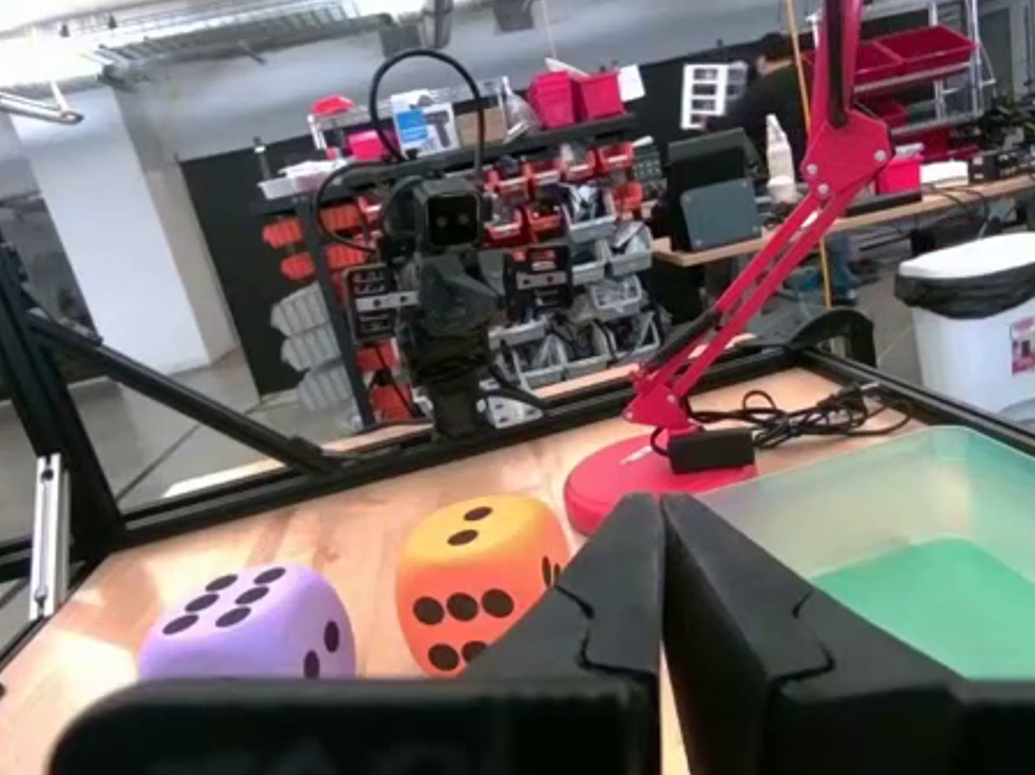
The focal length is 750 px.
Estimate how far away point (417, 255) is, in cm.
59.9
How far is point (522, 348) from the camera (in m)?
2.340
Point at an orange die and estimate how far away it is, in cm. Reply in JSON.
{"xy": [480, 563], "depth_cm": 37.3}
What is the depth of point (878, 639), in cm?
6.3
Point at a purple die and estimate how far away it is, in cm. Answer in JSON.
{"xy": [265, 623], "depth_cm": 35.7}
